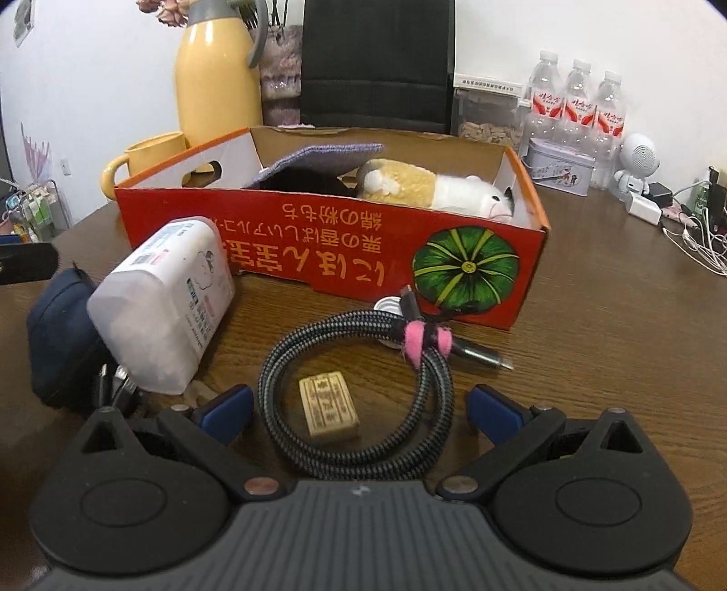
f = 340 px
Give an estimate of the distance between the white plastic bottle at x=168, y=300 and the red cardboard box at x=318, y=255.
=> 9.4 cm
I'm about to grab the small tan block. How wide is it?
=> 2.2 cm
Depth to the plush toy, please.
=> 22.9 cm
